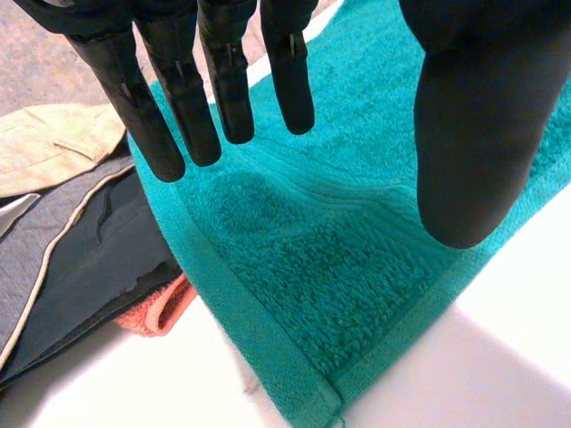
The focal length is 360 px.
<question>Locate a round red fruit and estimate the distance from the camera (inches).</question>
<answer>I can't see the round red fruit here.</answer>
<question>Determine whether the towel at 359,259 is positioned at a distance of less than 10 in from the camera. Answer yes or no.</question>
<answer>Yes.</answer>
